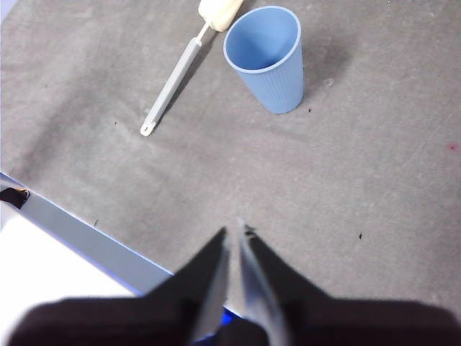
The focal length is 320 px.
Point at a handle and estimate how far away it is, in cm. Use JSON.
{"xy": [192, 48], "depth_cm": 48.0}
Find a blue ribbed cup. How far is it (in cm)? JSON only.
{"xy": [263, 50], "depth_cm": 38.7}
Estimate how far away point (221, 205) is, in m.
0.403
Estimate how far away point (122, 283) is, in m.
0.416
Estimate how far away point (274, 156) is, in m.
0.402
